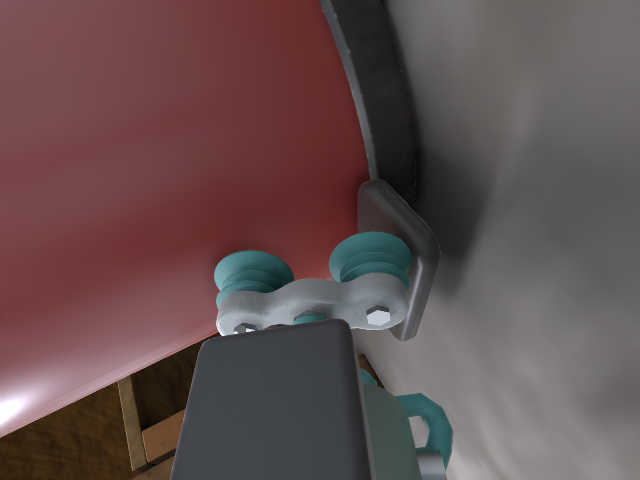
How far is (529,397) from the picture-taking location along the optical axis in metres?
0.186

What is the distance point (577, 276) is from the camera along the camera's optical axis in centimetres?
12.8

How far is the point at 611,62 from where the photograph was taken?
92 millimetres

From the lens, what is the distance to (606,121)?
9.9cm

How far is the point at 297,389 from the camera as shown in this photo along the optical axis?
0.214ft

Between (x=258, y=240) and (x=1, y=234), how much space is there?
0.308 feet

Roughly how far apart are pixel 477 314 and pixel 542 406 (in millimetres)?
50

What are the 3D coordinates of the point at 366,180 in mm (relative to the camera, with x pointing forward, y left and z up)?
(183, -23, 29)

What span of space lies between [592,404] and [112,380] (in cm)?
23.1

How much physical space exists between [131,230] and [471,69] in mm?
141

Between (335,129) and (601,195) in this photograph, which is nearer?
(601,195)

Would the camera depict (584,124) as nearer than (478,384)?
Yes

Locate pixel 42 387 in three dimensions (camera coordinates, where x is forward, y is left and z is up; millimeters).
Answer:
(174, 128, -68)

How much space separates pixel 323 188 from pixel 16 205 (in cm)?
11.7

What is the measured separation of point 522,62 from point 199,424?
128 mm

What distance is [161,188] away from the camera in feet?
0.485

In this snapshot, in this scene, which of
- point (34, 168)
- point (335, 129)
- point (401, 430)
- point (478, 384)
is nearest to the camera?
point (401, 430)

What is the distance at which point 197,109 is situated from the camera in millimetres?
146

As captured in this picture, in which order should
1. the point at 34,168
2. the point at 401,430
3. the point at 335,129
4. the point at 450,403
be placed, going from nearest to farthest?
the point at 401,430 < the point at 34,168 < the point at 335,129 < the point at 450,403

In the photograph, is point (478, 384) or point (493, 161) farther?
point (478, 384)

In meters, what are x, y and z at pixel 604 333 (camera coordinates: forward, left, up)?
(0.128, -0.097, -0.032)

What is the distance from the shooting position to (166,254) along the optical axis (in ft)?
0.521

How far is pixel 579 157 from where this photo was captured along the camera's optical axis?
0.110m
